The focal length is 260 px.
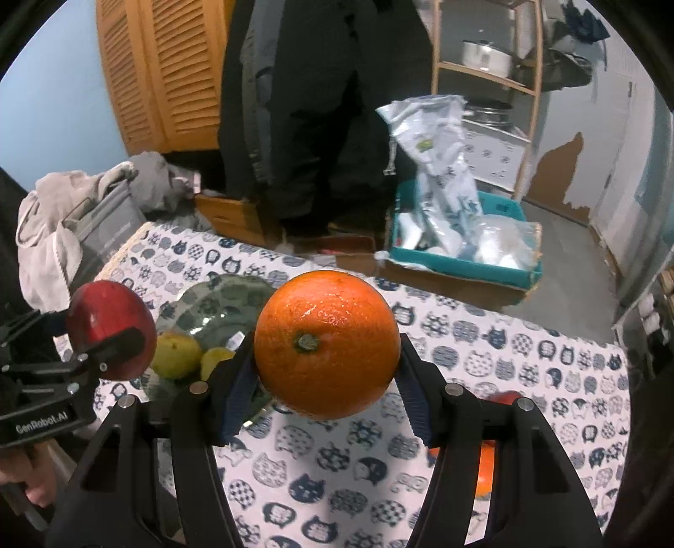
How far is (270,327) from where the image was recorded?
0.09m

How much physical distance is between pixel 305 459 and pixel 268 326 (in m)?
0.23

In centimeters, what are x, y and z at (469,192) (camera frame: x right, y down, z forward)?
(34.5, -19.3, 53.8)

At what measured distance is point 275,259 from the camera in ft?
1.43

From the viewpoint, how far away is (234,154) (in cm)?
59.9

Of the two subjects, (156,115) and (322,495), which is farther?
(156,115)

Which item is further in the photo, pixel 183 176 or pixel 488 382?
pixel 183 176

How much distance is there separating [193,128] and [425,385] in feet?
3.00

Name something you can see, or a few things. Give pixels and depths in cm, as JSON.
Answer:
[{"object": "plate", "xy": [210, 304], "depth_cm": 40.9}]

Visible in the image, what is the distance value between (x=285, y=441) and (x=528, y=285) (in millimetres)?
531

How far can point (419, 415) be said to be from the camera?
69 millimetres

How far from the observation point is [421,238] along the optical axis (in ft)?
1.80

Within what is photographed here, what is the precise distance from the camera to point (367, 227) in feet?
2.74

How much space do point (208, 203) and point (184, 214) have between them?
0.352ft

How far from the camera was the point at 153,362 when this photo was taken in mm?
277

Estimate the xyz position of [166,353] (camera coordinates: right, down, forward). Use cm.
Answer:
(-20.9, 10.5, 28.3)

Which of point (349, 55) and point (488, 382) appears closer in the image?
point (488, 382)

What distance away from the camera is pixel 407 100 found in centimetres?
39.1
